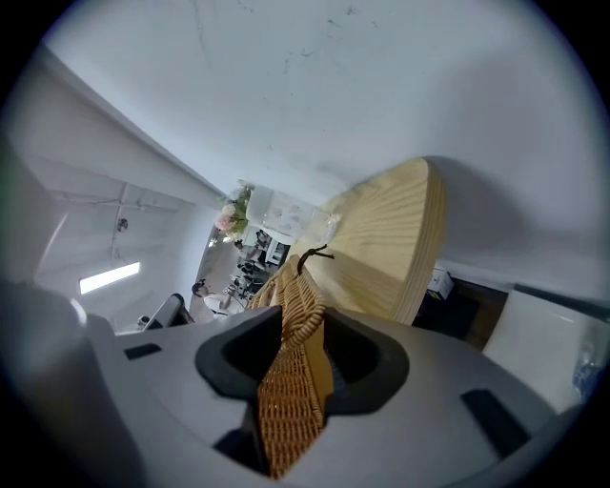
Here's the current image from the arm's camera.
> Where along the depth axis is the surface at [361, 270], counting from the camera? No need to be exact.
142 mm
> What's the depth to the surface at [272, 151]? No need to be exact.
209 mm
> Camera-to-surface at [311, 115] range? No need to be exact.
114 mm
